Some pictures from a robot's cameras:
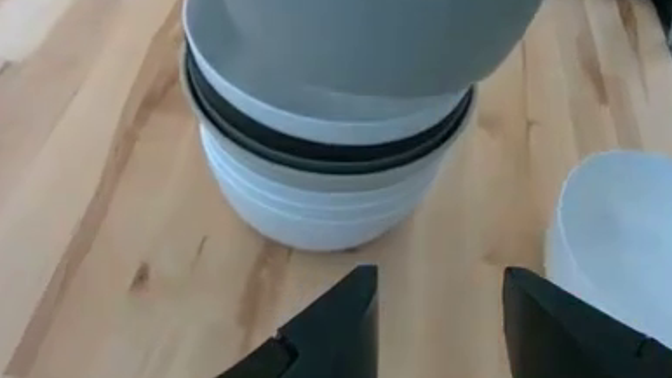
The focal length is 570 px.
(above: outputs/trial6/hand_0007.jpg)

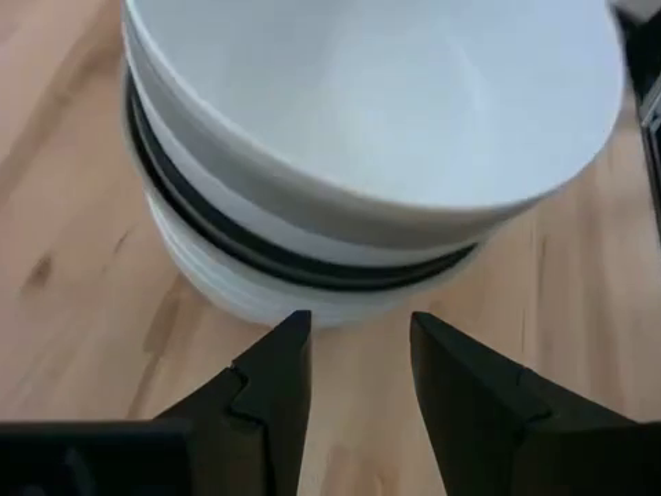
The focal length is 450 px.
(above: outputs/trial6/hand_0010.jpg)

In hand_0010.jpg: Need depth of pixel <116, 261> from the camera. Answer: Roughly 238 mm.
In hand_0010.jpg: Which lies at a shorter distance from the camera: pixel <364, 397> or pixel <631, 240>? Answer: Pixel <364, 397>.
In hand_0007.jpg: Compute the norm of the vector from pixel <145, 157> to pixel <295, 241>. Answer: Roughly 130 mm.
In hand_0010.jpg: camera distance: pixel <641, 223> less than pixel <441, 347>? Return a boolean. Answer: False
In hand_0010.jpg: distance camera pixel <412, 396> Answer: Roughly 265 mm.
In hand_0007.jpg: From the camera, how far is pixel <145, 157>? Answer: Roughly 403 mm.
